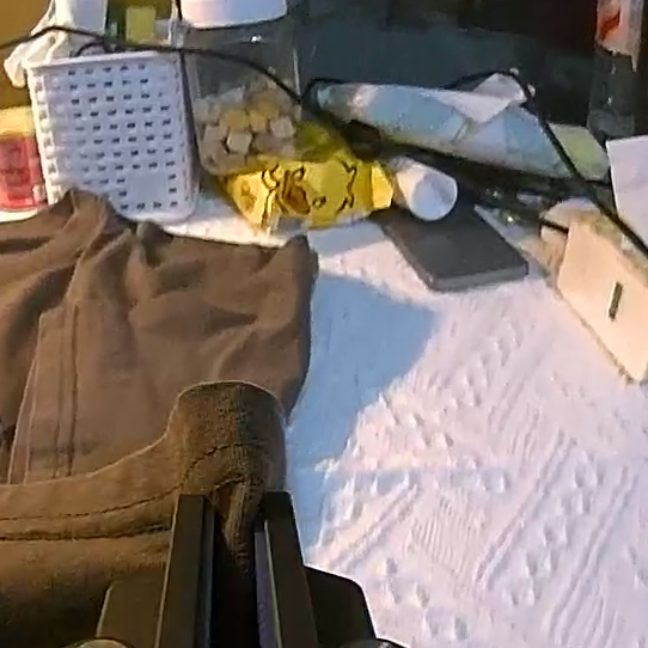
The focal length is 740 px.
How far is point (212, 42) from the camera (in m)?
0.415
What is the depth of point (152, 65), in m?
0.418
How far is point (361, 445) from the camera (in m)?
0.302
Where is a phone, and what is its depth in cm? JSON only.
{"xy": [453, 254], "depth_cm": 41.0}
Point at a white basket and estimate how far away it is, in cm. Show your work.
Location: (115, 118)
Edge pixels: (40, 142), (194, 134)
Size in the image = √((194 − 40)² + (142 − 134)²) = 154 px
Physical size ≈ 9.7 cm
Distance from the camera = focal length × physical size / size in the image = 740 × 9.7 / 154 = 46.6 cm
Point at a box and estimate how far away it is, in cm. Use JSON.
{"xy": [646, 323], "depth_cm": 30.2}
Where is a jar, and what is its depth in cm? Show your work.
Location: (248, 123)
Edge pixels: (191, 88), (296, 63)
Size in the image = √((296 − 191)² + (88 − 63)²) = 108 px
Physical size ≈ 6.6 cm
Distance from the camera = focal length × physical size / size in the image = 740 × 6.6 / 108 = 45.2 cm
